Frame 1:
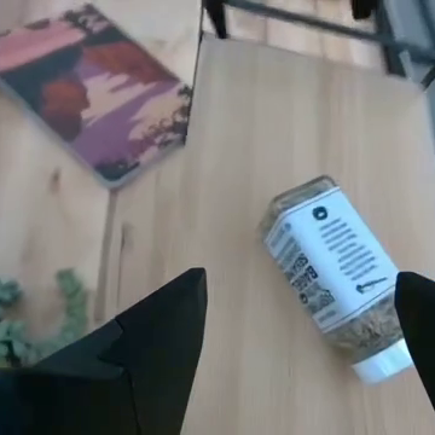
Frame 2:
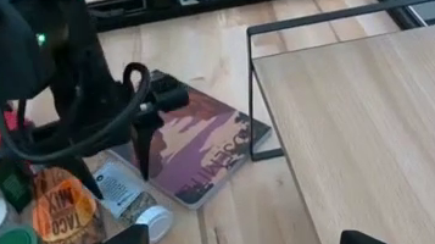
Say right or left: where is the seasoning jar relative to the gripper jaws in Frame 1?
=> right
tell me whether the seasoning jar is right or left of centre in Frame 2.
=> left
